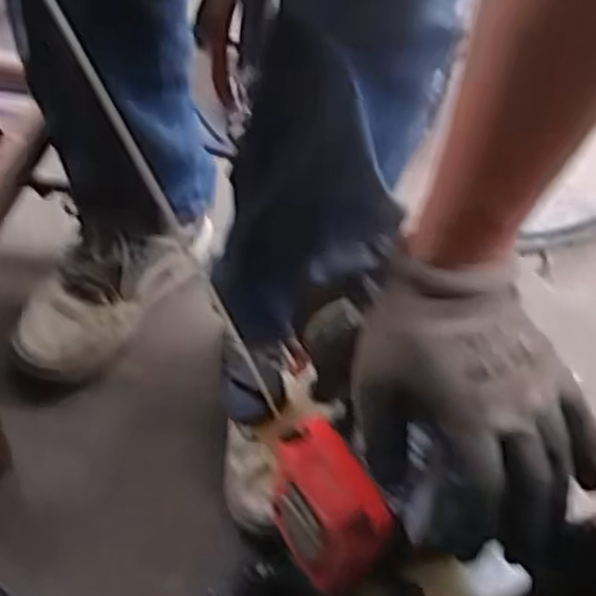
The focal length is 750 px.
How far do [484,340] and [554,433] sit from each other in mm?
63

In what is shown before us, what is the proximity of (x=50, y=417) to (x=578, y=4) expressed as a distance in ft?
1.903

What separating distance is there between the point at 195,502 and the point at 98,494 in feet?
0.306

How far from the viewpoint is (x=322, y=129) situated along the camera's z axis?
0.477m

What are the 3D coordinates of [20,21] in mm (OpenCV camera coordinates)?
(-209, -199, 586)

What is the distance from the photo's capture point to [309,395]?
575 mm

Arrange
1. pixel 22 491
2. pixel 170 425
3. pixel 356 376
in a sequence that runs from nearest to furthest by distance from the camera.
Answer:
pixel 356 376 → pixel 22 491 → pixel 170 425

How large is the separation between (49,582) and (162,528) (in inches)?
4.41

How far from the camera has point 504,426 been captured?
15.00 inches

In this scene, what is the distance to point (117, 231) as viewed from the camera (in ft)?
2.404

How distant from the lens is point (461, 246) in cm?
38.2

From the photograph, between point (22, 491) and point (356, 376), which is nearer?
point (356, 376)

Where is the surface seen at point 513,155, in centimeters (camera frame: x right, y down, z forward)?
(9.2, -5.8, 35.1)

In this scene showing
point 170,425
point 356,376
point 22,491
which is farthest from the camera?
point 170,425

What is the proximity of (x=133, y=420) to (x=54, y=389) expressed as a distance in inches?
3.46

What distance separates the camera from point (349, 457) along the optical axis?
473mm

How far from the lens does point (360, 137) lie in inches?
18.93

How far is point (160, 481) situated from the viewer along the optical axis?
698mm

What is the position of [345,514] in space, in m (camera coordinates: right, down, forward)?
(0.029, 0.137, 0.458)

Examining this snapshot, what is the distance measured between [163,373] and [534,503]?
46.7 centimetres

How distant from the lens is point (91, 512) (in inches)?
26.19

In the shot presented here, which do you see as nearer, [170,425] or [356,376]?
[356,376]
